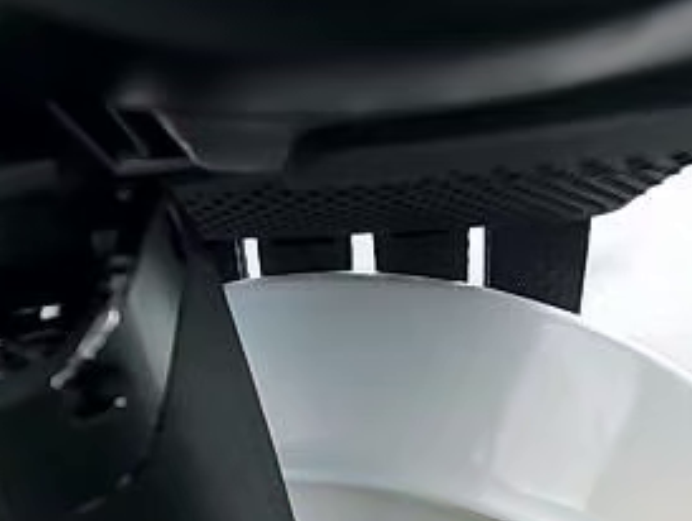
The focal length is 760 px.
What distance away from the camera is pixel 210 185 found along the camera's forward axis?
0.072m

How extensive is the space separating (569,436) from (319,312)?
0.040 meters

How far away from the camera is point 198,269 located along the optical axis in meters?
0.066

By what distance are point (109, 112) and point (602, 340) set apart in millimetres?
81

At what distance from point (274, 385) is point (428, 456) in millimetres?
24

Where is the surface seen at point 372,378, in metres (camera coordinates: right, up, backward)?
(0.004, -0.016, -0.105)

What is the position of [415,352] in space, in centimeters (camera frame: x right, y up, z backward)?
(1.0, -1.3, -10.7)

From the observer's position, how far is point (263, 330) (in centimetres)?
11.2

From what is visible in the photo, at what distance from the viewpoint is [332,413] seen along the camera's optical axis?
103mm

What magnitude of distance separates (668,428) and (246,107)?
90mm

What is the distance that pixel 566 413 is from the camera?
0.106 meters

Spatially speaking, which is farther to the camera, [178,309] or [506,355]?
[506,355]

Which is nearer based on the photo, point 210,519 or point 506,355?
point 210,519

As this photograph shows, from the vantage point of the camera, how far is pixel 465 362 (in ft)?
0.348

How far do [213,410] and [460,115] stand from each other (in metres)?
0.029

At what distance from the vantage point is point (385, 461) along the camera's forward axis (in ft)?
0.320

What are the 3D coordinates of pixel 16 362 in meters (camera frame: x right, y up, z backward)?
(-0.023, -0.007, -0.052)

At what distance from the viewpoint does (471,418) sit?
10.1cm

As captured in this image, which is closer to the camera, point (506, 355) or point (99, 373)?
point (99, 373)

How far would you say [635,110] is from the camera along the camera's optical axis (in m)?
0.056
